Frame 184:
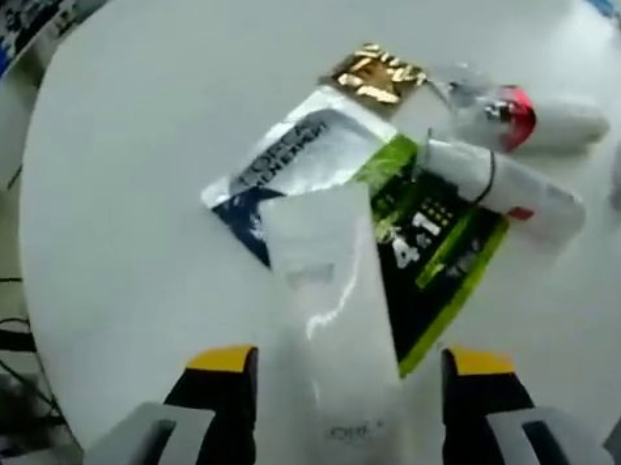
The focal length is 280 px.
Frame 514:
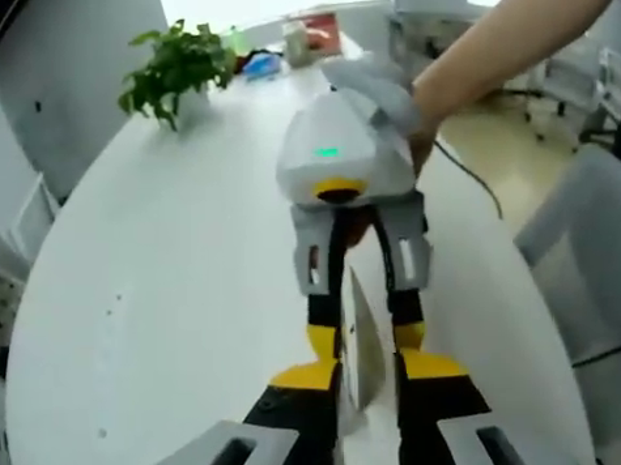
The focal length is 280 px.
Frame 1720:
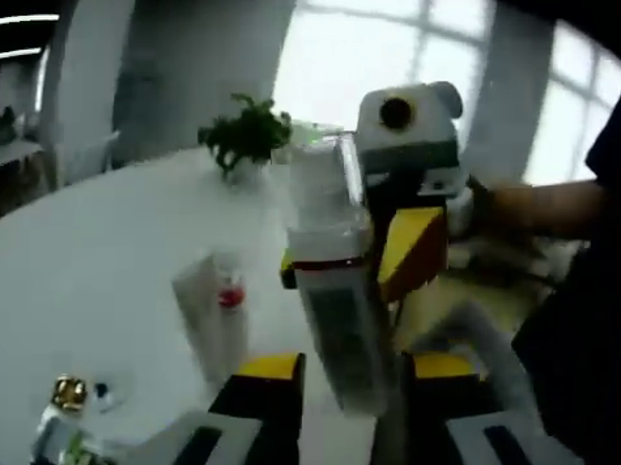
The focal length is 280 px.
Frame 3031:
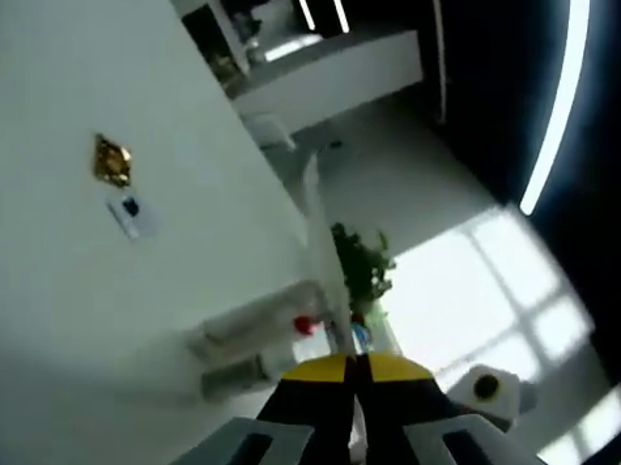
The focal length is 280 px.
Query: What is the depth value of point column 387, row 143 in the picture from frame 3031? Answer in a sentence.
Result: Point column 387, row 143 in the picture from frame 3031 lies at roughly 3.313 metres from the camera.
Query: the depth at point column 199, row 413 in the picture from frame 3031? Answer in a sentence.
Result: Along the camera's viewing axis, point column 199, row 413 in the picture from frame 3031 is 0.229 metres out.
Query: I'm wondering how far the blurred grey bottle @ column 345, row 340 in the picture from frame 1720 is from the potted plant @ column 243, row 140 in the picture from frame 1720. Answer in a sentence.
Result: A string stretched from the potted plant @ column 243, row 140 in the picture from frame 1720 to the blurred grey bottle @ column 345, row 340 in the picture from frame 1720 would measure 0.943 metres.
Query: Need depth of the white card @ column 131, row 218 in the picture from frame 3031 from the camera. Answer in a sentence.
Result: By my estimate, the white card @ column 131, row 218 in the picture from frame 3031 is 0.277 metres from the camera.
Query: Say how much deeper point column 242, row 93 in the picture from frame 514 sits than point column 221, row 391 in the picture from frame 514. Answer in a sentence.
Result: The camera's distance to point column 242, row 93 in the picture from frame 514 is greater than its distance to point column 221, row 391 in the picture from frame 514 by 0.585 metres.
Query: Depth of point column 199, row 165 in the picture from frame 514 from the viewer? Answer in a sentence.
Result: The estimated depth of point column 199, row 165 in the picture from frame 514 from the camera is 0.574 metres.
